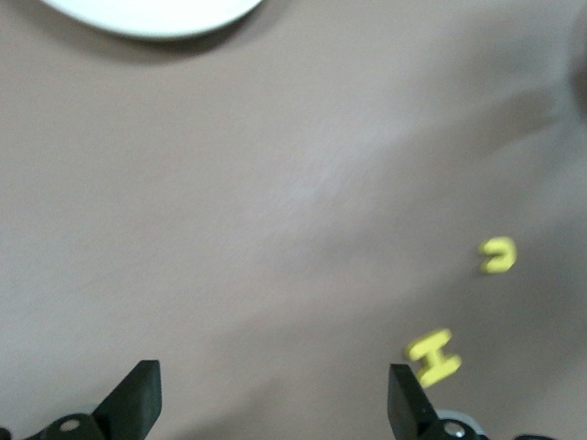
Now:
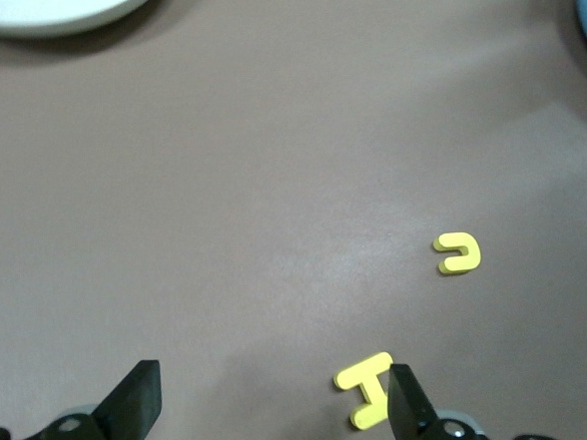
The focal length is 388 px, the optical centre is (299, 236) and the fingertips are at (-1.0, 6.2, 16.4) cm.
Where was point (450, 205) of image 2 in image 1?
[493, 214]
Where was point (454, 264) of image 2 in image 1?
[494, 266]
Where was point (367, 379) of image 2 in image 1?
[431, 351]
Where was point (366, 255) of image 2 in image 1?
[425, 256]
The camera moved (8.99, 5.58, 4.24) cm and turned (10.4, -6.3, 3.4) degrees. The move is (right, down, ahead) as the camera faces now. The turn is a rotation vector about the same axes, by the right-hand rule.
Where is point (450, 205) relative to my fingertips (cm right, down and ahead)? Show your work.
Same point in image 1: (493, 214)
Lens distortion: small
With the camera's turn undone = (493, 214) rotated by (-10.4, 6.3, -3.4) degrees = (551, 272)
Shift in x = 551 − 450 = 101 px
Pixels from centre = 551 − 299 = 252 px
Depth = (focal length × move right − pixels from centre × move ahead) / shift = (388 × 8.99 − 252 × 4.24) / 101 = (3488.12 − 1068.48) / 101 = 2419.64 / 101 = 24.0 cm
Right of the camera = (x − centre x) × depth / focal length = (450 − 299) × 24.0 / 388 = 9.3 cm
Down from the camera = (y − centre y) × depth / focal length = (205 − 236) × 24.0 / 388 = -1.9 cm
Offset = (right, down, depth) − fingertips = (9.3, -1.9, 24.0) − (-1.0, 6.2, 16.4) = (10.3, -8.1, 7.6) cm
Between the fingers? no
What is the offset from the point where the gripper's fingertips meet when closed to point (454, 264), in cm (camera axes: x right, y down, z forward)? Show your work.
Same point in image 1: (494, 266)
Lens distortion: small
With the camera's turn undone = (494, 266) rotated by (-10.4, 6.3, -3.4) degrees = (562, 329)
Shift in x = 562 − 454 = 108 px
Pixels from centre = 562 − 299 = 263 px
Depth = (focal length × move right − pixels from centre × move ahead) / shift = (388 × 8.99 − 263 × 4.24) / 108 = (3488.12 − 1115.12) / 108 = 2373 / 108 = 22.0 cm
Right of the camera = (x − centre x) × depth / focal length = (454 − 299) × 22.0 / 388 = 8.8 cm
Down from the camera = (y − centre y) × depth / focal length = (264 − 236) × 22.0 / 388 = 1.6 cm
Offset = (right, down, depth) − fingertips = (8.8, 1.6, 22.0) − (-1.0, 6.2, 16.4) = (9.8, -4.6, 5.6) cm
Between the fingers? no
